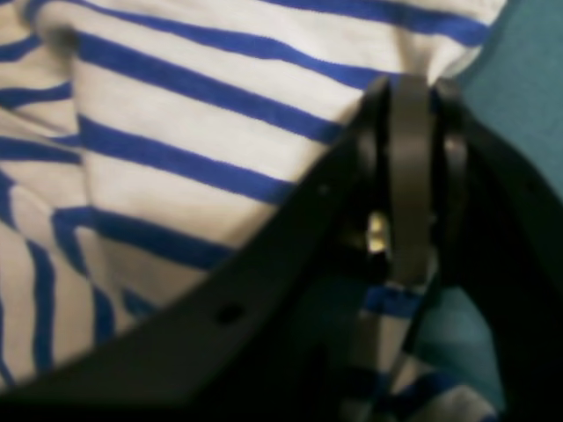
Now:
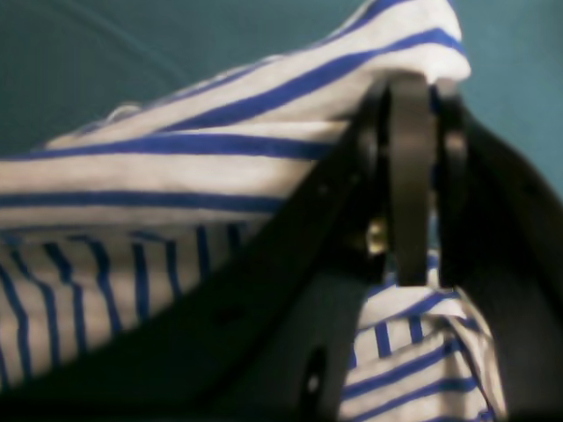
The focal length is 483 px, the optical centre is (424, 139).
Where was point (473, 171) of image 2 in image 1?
on the gripper
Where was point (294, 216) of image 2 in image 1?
on the gripper
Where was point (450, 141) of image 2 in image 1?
on the gripper
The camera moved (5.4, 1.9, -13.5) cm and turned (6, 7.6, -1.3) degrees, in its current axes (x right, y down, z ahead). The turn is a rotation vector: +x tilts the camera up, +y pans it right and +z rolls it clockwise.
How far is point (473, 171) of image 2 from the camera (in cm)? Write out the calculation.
Match in image 1: it moves with the camera, so can't triangulate
Depth by eye ≈ 9.2 cm
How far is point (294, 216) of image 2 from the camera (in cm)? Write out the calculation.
Match in image 1: it moves with the camera, so can't triangulate
Depth by eye ≈ 7.7 cm
